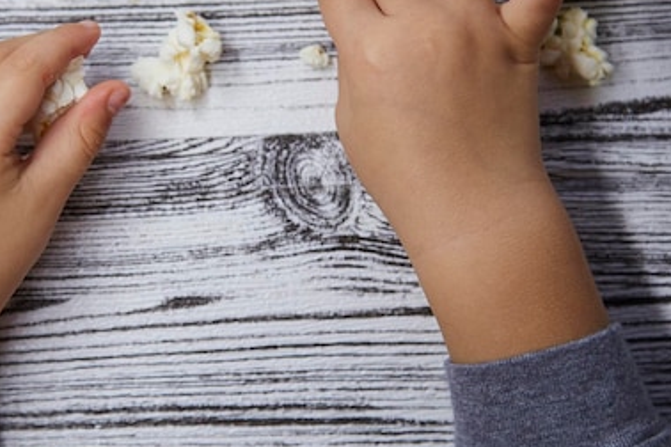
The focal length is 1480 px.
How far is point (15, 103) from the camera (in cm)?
44.9
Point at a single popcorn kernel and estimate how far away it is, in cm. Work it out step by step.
Position in the image: (181, 61)
Opposite edges: (153, 96), (210, 25)
Size in the image = √((210 − 153)² + (96 − 25)²) = 91 px
True size ≈ 2.9 cm
Depth = focal length × true size / size in the image = 1480 × 2.9 / 91 = 47.2 cm
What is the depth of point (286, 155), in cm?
47.7
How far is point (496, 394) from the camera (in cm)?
43.8
